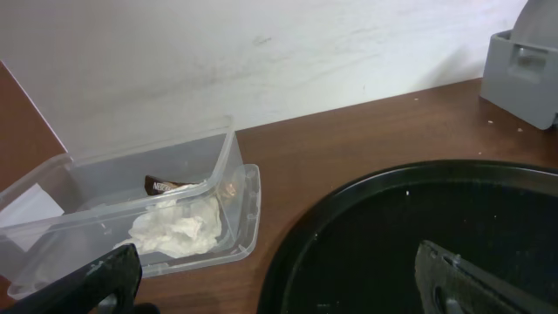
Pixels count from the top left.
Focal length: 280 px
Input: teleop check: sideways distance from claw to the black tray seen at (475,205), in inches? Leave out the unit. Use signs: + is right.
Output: +8.3
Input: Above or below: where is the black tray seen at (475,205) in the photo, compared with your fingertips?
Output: above
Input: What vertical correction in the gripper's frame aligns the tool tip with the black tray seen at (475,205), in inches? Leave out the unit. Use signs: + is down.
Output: +4.2
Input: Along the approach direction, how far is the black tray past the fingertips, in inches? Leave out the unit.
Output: 7.0
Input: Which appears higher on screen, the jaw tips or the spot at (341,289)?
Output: the jaw tips
